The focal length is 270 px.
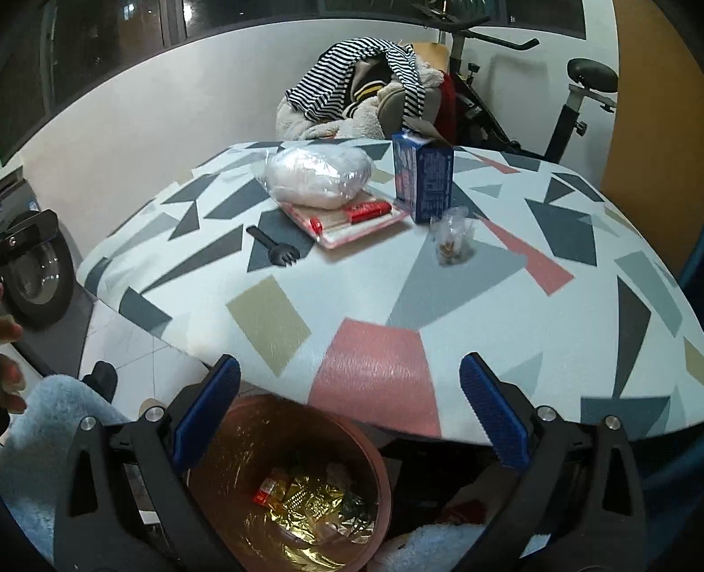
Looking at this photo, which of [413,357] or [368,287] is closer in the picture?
[413,357]

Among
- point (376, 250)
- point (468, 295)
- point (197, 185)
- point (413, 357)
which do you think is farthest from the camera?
point (197, 185)

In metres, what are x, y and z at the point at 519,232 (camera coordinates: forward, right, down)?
(0.257, 0.185, -0.058)

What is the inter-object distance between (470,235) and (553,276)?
9.7cm

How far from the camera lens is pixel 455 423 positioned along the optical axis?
5.44 inches

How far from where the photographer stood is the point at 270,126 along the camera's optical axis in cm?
103.9

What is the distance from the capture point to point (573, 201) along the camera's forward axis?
12.35 inches

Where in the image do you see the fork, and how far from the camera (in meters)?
(273, 249), 0.268 meters

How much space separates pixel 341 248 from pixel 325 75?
899mm

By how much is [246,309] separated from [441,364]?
15.6cm

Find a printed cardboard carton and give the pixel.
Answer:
[423, 176]

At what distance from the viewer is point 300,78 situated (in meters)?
0.950

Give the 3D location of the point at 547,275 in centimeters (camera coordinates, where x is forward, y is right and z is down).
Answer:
(20.6, 18.0, -0.8)

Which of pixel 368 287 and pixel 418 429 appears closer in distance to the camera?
pixel 418 429

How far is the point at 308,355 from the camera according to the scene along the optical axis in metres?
0.179

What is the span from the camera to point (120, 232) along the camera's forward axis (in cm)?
38.2

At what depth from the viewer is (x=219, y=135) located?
95.3cm

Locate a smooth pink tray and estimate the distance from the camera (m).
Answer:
[349, 229], 0.259 m

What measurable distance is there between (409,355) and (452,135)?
982mm

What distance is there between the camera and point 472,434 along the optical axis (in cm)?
13.1

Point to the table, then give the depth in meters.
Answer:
(444, 281), 0.215 meters

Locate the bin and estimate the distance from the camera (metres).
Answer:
(373, 467), 0.245 metres

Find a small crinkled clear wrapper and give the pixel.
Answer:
[452, 238]
